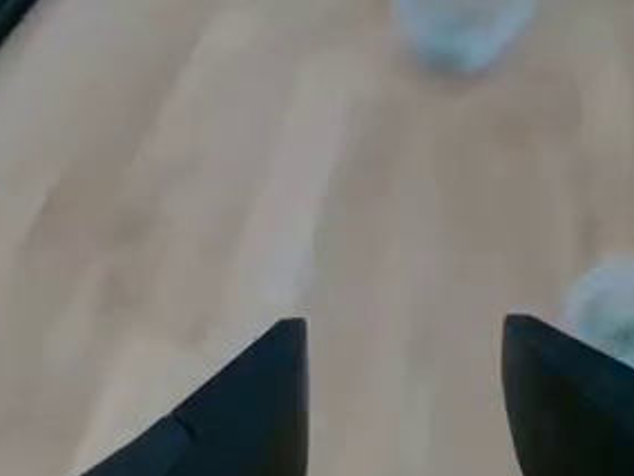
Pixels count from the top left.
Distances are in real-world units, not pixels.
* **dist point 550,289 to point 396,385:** 5.0 inches
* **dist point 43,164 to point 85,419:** 8.2 inches
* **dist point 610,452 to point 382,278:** 15.9 inches
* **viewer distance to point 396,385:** 16.9 inches
